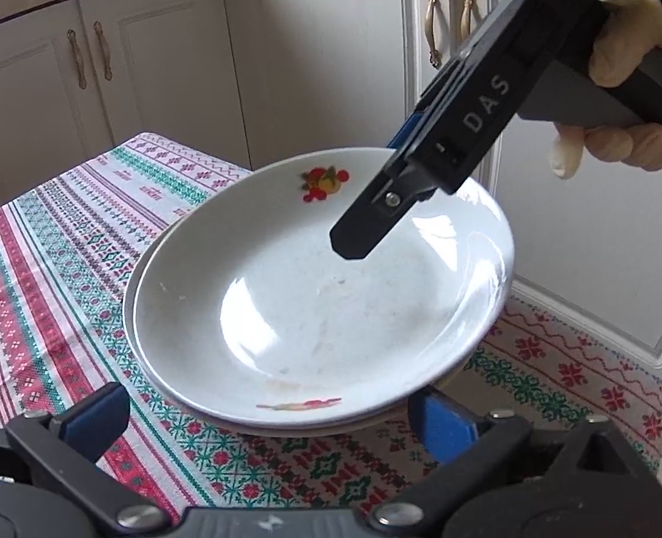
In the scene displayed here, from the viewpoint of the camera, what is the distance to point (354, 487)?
16.6cm

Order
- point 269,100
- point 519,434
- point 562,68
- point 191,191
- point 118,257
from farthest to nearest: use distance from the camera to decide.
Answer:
point 269,100 > point 191,191 > point 118,257 > point 562,68 > point 519,434

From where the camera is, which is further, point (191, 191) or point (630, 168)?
point (630, 168)

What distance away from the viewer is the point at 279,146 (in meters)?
1.12

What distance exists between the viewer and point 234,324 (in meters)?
0.20

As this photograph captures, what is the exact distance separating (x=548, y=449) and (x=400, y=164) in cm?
10.2

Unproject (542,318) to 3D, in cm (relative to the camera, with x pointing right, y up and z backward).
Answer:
(12.2, -2.7, -23.2)

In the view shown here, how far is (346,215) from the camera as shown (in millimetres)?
171

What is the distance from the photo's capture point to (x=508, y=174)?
0.71m

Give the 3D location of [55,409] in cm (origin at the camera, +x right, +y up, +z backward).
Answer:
(-14.6, -7.6, -19.5)

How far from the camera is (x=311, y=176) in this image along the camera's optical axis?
0.25 metres

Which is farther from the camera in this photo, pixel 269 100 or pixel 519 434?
pixel 269 100

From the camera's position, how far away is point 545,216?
69.3 centimetres

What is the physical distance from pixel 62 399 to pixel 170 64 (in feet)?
3.12

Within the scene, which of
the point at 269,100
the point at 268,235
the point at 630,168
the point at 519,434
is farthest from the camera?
the point at 269,100

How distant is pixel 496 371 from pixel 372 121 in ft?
2.40

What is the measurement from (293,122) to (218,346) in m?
0.94

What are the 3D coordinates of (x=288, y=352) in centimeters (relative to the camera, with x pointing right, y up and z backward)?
(-1.7, -3.4, -17.7)

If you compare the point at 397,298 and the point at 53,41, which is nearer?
the point at 397,298

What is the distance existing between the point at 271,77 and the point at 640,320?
37.31 inches

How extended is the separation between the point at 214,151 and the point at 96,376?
101.3 cm

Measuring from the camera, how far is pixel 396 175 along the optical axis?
0.491ft

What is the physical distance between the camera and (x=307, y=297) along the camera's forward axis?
0.668 feet
